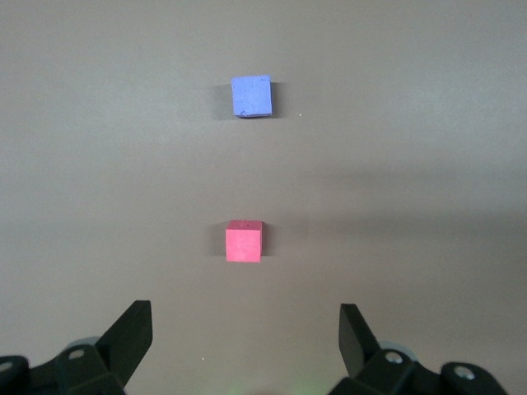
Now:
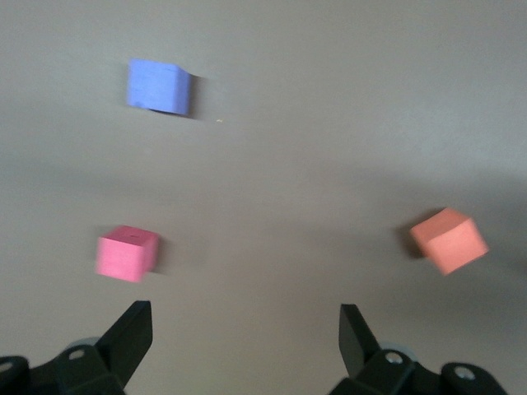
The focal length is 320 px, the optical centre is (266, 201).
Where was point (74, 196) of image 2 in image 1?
[188, 204]
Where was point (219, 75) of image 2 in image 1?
[294, 78]
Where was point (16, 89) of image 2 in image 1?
[130, 126]
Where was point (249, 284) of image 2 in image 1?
[347, 248]
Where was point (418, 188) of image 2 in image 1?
[475, 135]
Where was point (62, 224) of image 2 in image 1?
[181, 230]
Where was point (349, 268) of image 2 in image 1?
[430, 216]
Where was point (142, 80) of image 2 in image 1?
[243, 93]
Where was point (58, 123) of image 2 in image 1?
[167, 146]
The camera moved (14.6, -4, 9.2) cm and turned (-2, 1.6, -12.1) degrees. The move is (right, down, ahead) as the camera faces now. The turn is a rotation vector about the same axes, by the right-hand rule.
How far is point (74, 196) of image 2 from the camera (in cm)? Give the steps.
Same point in image 1: (188, 204)
Lens distortion: small
Corrected for the turn = (188, 204) rotated by (2, -1.6, 12.1) degrees = (181, 175)
Parallax in x = 181 − 74 = 107 px
Pixels from centre = 181 − 266 = -85 px
Depth = (focal length × move right − pixels from centre × move ahead) / parallax = (320 × 14.6 − (-85) × 9.2) / 107 = (4672 − (-782)) / 107 = 5454 / 107 = 51.0 cm
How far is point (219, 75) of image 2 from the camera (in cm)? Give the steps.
Same point in image 1: (294, 78)
Lens distortion: small
Corrected for the turn = (294, 78) rotated by (2, -1.6, 12.1) degrees = (312, 73)
Parallax in x = 312 − 219 = 93 px
Pixels from centre = 312 − 266 = 46 px
Depth = (focal length × move right − pixels from centre × move ahead) / parallax = (320 × 14.6 − 46 × 9.2) / 93 = (4672 − 423.2) / 93 = 4248.8 / 93 = 45.7 cm
